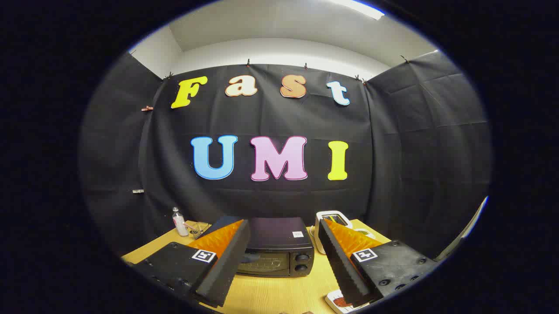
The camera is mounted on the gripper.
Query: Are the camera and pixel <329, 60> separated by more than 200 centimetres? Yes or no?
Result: No
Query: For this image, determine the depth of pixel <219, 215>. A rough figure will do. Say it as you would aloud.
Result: Eighty centimetres
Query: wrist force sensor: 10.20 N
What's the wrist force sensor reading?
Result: The wrist force sensor reads 10.20 N.
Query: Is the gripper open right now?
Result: Yes, it's open.
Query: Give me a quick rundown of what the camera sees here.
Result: It's a fisheye view of a light wood table in front of black cloth hung as a backdrop, with colorful cutout letters on it. Two gripper fingers with orange inner pads and square markers reach in from the bottom. Between them is a dark boxy appliance with knobs, and a few smaller items sit on the table around it.
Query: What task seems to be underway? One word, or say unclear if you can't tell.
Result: Unclear
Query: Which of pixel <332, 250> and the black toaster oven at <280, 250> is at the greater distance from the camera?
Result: The black toaster oven at <280, 250>
